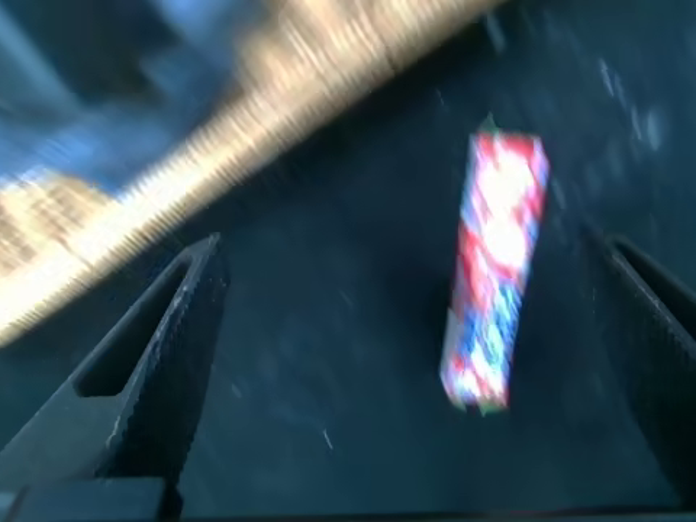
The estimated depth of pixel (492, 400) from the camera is 10 in.
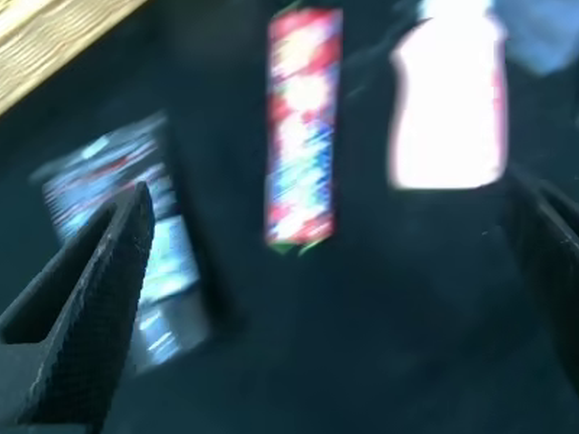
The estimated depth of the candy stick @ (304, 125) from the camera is 10 in.
